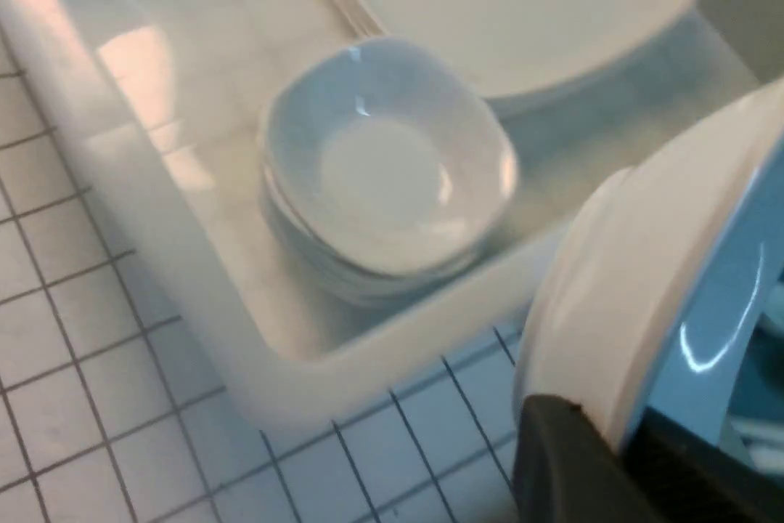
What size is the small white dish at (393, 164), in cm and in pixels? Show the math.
True size ≈ 13.7 cm
Edges: (304, 74), (476, 246)
Size in pixels = √((476 - 304)² + (246 - 74)²) = 243 px
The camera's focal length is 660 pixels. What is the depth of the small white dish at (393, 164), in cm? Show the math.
Depth = focal length × true size / size in pixels = 660 × 13.7 / 243 = 37.2 cm
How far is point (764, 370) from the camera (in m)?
0.430
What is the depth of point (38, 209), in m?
0.395
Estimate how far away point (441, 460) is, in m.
0.383
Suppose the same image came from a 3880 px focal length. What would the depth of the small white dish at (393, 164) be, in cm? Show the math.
Depth = focal length × true size / size in pixels = 3880 × 13.7 / 243 = 218.7 cm
